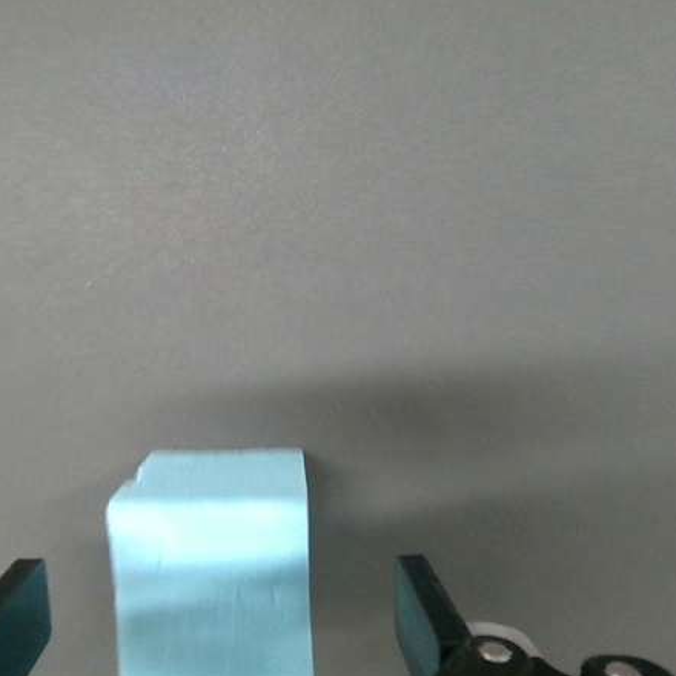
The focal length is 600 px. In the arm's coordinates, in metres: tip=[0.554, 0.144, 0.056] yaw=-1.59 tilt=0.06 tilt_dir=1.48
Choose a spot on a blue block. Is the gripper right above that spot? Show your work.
Blue block: pixel (206, 529)
Going straight down, the gripper lands at: (224, 595)
Offset right in the picture ≈ -0.003 m
Offset up in the picture ≈ 0.019 m
Picture right, in the arm's axes = (cos(yaw), sin(yaw)) = (cos(-1.59), sin(-1.59)) = (-0.019, -1.000)
Picture up, in the arm's axes = (-sin(yaw), cos(yaw)) = (1.000, -0.019)
Move = offset right * picture right + offset up * picture up = -0.003 * (-0.019, -1.000) + 0.019 * (1.000, -0.019) = (0.019, 0.003) m
Goal = tip + move = (0.554, 0.144) + (0.019, 0.003) = (0.573, 0.147) m
Distance to move = sqrt(0.019^2 + 0.003^2) = 0.019 m
Lined up (within 0.02 m)? 0.019 < 0.02, so yes
